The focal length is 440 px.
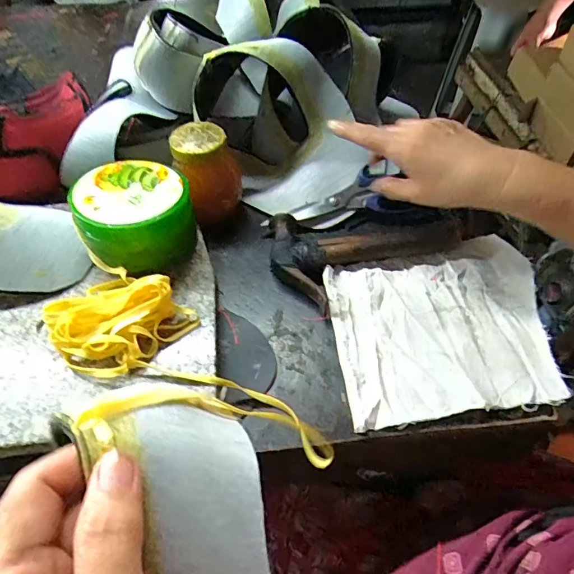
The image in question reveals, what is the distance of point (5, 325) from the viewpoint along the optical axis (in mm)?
381

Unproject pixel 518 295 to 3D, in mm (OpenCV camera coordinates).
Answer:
(212, 7, 407)

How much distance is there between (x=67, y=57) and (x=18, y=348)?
0.68 meters

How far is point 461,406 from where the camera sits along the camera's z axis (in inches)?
13.21

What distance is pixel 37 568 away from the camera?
138 mm

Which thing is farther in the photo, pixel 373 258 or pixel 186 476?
pixel 373 258

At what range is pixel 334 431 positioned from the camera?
1.092 ft

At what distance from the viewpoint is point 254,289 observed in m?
0.43

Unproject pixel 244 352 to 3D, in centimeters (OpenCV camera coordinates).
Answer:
(-3.6, 5.6, 37.8)

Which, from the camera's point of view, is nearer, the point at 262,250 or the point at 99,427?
the point at 99,427

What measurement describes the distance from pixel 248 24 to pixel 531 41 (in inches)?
34.17

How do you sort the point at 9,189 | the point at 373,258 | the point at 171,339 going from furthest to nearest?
the point at 9,189 > the point at 373,258 > the point at 171,339

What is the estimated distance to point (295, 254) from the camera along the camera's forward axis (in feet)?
1.38

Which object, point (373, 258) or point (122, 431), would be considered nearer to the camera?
point (122, 431)

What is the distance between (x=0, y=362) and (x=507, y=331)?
42.1 centimetres

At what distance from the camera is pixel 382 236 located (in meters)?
0.43

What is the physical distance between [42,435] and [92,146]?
0.966 ft

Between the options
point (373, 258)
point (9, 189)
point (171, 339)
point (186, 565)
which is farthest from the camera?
point (9, 189)

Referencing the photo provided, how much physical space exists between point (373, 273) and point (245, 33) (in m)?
0.35

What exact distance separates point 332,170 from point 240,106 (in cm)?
15.3

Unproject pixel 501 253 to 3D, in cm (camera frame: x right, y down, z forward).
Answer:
(21.1, -3.3, 43.5)

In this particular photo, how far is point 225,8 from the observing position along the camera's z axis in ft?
1.79

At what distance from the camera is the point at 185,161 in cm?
43.0
